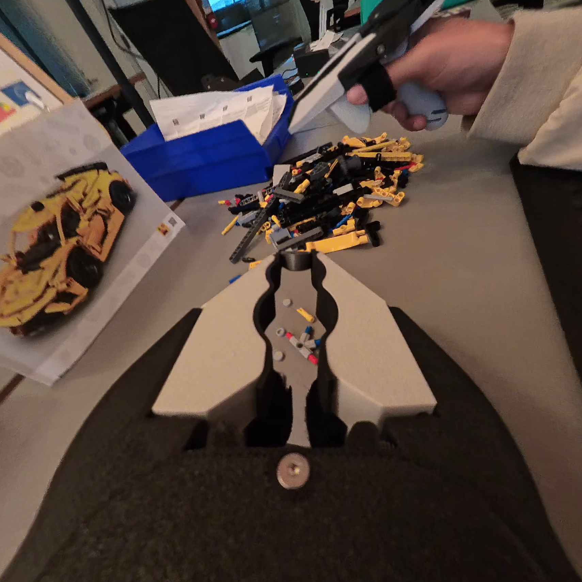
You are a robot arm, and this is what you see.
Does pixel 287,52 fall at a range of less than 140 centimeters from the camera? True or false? False
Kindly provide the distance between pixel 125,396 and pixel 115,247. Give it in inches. 14.0 inches
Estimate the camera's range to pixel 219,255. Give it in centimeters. 36.0 centimeters
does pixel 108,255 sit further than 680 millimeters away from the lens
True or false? False
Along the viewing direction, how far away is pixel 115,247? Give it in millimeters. 360 millimeters
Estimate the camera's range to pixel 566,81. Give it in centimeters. 19.9 centimeters
